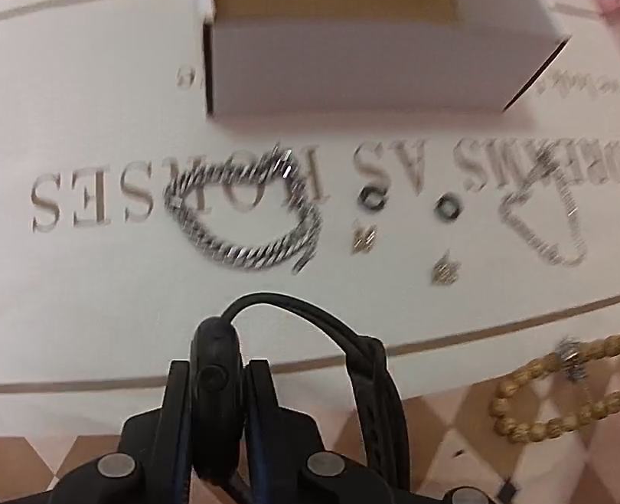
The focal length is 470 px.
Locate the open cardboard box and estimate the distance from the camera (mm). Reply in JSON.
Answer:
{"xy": [366, 69], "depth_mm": 216}

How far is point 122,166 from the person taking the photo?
0.214 meters

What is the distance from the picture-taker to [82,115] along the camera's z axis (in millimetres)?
218

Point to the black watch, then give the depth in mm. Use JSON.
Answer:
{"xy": [217, 391], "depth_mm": 98}

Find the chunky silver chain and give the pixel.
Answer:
(252,220)

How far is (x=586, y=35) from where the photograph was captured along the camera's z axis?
318mm

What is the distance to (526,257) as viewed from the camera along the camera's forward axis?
24.3cm

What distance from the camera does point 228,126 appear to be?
231 millimetres

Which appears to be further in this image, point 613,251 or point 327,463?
point 613,251

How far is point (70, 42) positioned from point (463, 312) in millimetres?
262

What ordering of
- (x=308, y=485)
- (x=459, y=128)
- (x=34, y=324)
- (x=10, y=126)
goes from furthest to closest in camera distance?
(x=459, y=128)
(x=10, y=126)
(x=34, y=324)
(x=308, y=485)

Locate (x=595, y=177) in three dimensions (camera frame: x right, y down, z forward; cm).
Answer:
(19.6, -4.8, 27.2)

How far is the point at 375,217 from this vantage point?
0.231 meters

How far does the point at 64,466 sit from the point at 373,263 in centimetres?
17.2

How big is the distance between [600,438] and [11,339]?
0.324 meters

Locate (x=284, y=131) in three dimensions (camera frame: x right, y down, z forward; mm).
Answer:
(-12, -61, 235)

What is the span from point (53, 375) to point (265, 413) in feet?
0.448

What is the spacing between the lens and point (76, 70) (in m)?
0.224

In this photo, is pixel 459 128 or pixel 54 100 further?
pixel 459 128

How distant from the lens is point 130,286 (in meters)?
0.200
